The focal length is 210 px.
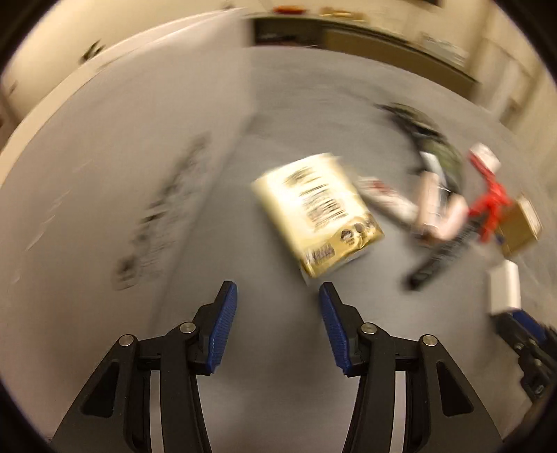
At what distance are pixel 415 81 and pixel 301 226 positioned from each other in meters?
0.475

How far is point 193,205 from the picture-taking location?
0.501 feet

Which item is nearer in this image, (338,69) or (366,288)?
(366,288)

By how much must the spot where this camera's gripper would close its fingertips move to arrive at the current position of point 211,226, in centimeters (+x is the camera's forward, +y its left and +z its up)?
(2.0, 4.6, 3.8)

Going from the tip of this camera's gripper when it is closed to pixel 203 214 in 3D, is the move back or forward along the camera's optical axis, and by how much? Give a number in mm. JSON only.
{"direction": "forward", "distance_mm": 25}

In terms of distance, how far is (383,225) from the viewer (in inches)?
5.92

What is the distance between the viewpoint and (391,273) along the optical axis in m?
0.134

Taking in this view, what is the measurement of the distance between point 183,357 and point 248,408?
0.075 metres

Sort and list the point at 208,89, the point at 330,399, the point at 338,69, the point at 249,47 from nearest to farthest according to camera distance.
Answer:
1. the point at 330,399
2. the point at 208,89
3. the point at 338,69
4. the point at 249,47

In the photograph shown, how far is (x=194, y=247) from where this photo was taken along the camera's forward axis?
5.64 inches

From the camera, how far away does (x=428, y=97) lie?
27.3cm

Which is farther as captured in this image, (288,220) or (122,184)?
(288,220)

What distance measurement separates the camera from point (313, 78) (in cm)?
26.1

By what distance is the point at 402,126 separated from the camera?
0.211 meters

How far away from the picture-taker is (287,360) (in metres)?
0.111

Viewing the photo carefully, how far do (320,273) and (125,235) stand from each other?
104 millimetres

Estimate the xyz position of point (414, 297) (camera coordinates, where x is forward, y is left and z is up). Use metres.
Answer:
(0.125, -0.099, -0.047)

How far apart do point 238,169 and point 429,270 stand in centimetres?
16.8

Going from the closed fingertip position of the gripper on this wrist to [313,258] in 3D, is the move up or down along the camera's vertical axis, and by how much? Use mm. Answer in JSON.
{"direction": "up", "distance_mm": 20}

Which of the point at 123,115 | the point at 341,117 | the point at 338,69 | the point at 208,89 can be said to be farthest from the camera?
the point at 338,69

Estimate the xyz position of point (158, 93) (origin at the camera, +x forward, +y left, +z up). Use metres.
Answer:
(0.078, 0.058, 0.068)

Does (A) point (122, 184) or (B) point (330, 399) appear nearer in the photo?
(A) point (122, 184)

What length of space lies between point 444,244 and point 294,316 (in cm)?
12.7

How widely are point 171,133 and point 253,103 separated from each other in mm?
160

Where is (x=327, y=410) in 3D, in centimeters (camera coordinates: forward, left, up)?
(9.5, -3.2, -10.9)

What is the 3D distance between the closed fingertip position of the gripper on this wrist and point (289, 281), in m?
0.010

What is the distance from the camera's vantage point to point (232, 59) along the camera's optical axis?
0.434 ft
